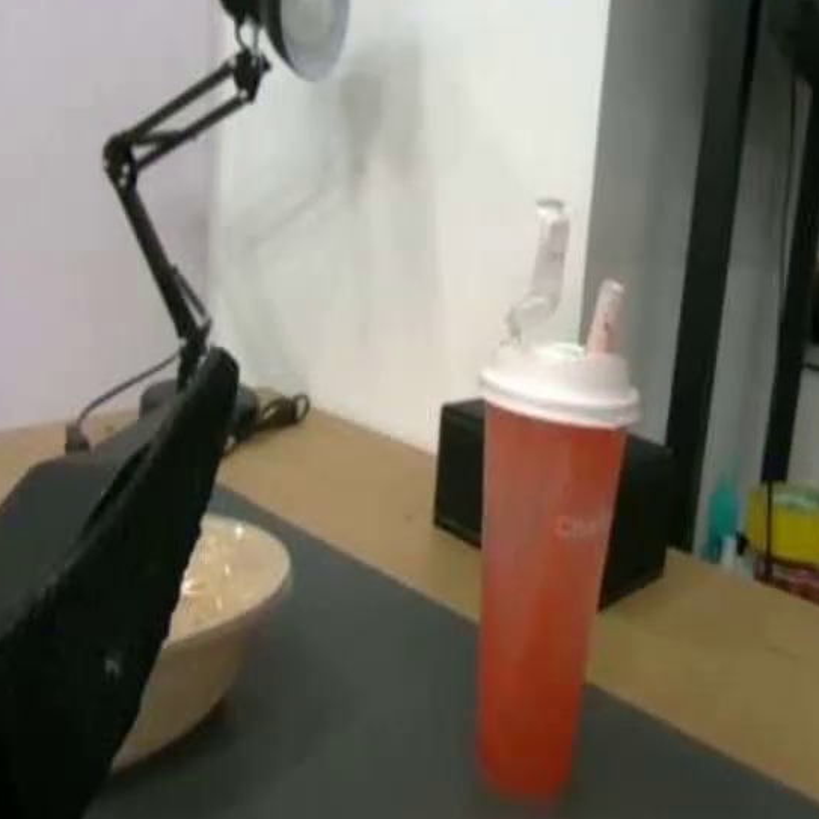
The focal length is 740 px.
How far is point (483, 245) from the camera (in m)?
0.880
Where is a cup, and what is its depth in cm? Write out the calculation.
Location: (552, 545)
Edges: (481, 539), (608, 541)
Apparent span = sqrt((608 - 481)**2 + (541 - 539)**2) = 127 px
Physical span ~ 6.9 cm
Depth = focal length * physical span / apparent span = 740 * 6.9 / 127 = 40.2 cm
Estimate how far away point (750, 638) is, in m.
0.626
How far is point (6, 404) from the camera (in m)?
1.124
